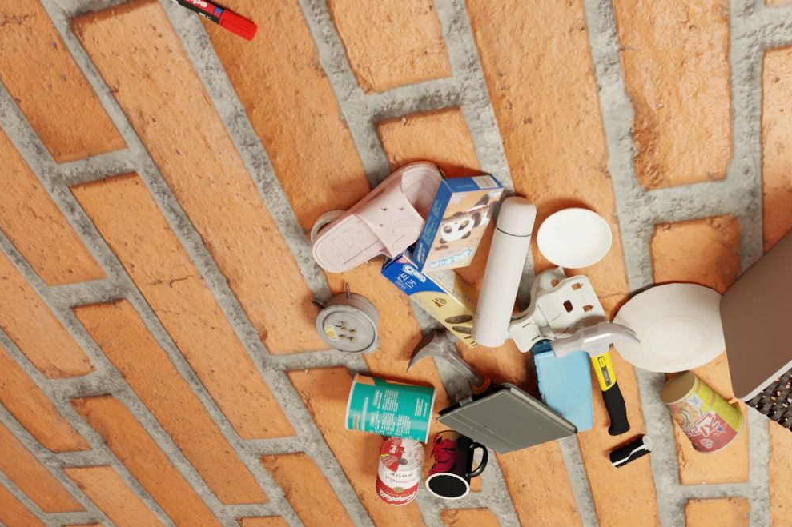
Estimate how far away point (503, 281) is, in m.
1.04
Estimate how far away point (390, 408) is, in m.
1.25
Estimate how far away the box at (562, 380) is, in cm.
124.0
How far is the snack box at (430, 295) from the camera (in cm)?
113.4
